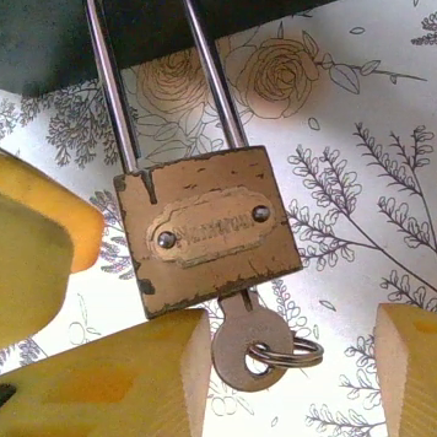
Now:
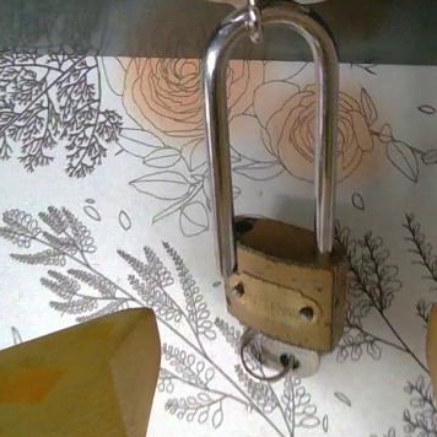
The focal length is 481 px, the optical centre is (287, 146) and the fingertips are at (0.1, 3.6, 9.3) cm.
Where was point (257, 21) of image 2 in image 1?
out of view
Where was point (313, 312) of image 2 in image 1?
[266, 209]
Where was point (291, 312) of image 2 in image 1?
[245, 221]
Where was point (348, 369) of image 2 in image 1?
[328, 277]
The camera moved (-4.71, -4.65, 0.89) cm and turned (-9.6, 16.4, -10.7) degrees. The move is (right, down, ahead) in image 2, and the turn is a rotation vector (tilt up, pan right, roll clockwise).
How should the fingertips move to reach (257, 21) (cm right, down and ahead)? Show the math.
Same point in image 1: out of view, so can't triangulate
Depth ~ 7.3 cm
Right of the camera = (x - centre x) * depth / focal length = (257 - 287) * 7.3 / 481 = -0.5 cm
Down from the camera = (y - centre y) * depth / focal length = (21 - 146) * 7.3 / 481 = -1.9 cm
From the fingertips = (right, down, depth) - fingertips = (-0.5, -1.9, 7.3) - (0.1, 3.6, 9.3) = (-0.6, -5.5, -2.0) cm
Between the fingers? no
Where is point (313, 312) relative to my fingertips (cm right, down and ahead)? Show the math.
Same point in image 1: (266, 209)
Lens distortion: small
With the camera's turn undone = (266, 209) rotated by (9.6, -16.4, 10.7) degrees = (119, 111)
Parallax in y = 111 - 312 = -201 px
Pixels from centre = 111 - 146 = -35 px
Depth = (focal length * move down - pixels from centre * move ahead) / parallax = (481 * (-4.65) - (-35) * 0.89) / (-201) = (-2236.65 - (-31.15)) / (-201) = -2205.5 / (-201) = 11.0 cm
Right of the camera = (x - centre x) * depth / focal length = (313 - 287) * 11.0 / 481 = 0.6 cm
Down from the camera = (y - centre y) * depth / focal length = (312 - 146) * 11.0 / 481 = 3.8 cm
From the fingertips = (right, down, depth) - fingertips = (0.6, 3.8, 11.0) - (0.1, 3.6, 9.3) = (0.5, 0.2, 1.7) cm
Between the fingers? maybe
